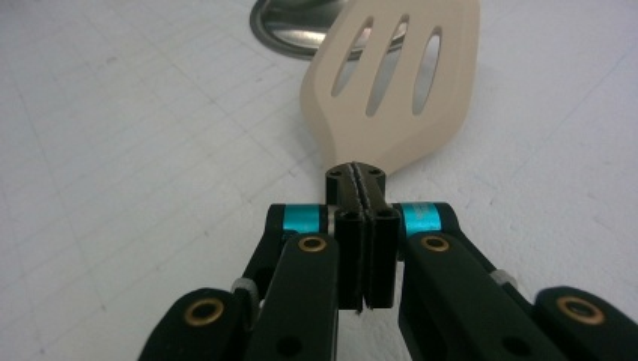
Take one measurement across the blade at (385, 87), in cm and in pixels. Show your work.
Physical span ≈ 7.8 cm
Edge pixels: (301, 87), (471, 87)
Span in the image = 471 - 301 = 170 px
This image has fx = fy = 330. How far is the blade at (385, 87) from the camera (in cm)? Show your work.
Depth = focal length × physical span / span in the image = 330 × 7.8 / 170 = 15.1 cm
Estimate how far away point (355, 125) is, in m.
0.140
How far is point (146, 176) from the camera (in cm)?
16.9
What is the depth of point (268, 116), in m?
0.186
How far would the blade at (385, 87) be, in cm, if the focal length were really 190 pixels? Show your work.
Depth = focal length × physical span / span in the image = 190 × 7.8 / 170 = 8.7 cm
